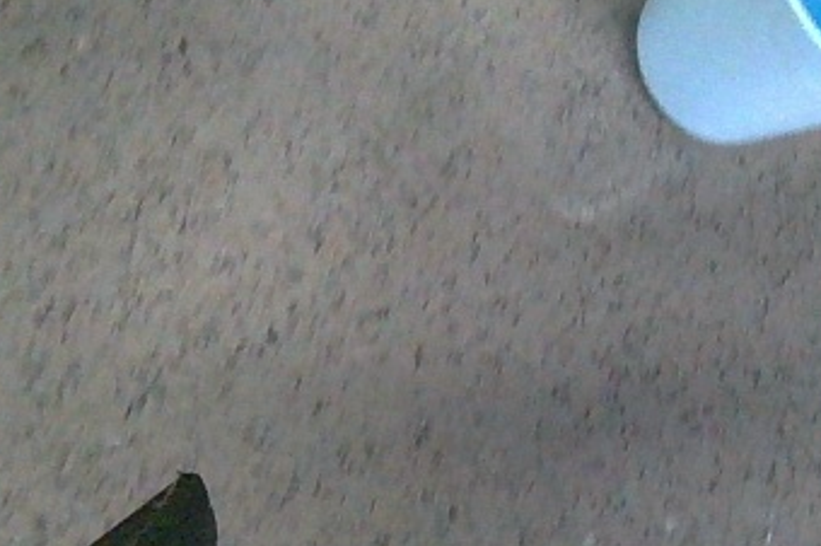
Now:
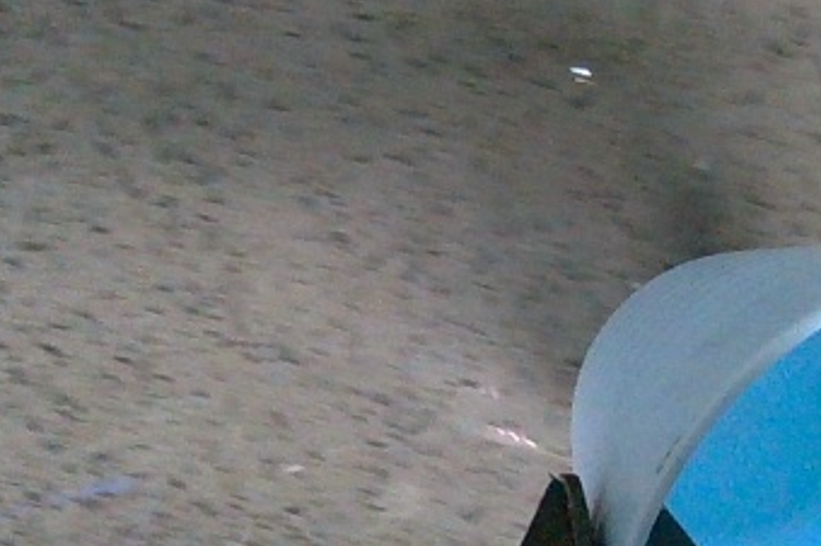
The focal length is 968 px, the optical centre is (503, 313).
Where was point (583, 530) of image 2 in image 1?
on the gripper
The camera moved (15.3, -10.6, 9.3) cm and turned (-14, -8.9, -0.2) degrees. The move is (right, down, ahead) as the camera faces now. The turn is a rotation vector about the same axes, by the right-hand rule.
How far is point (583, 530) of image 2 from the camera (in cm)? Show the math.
Same point in image 1: it moves with the camera, so can't triangulate
Depth ≈ 8.9 cm
